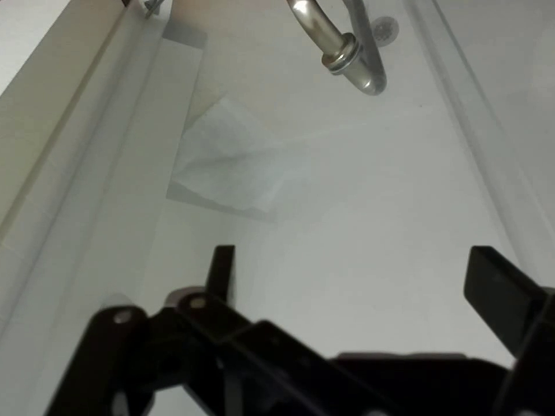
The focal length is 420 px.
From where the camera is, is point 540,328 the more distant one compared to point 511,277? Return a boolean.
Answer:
False
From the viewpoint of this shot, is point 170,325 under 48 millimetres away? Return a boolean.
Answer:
False
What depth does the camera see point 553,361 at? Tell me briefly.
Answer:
Roughly 86 millimetres.
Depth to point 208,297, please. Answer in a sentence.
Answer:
Its depth is about 115 millimetres.
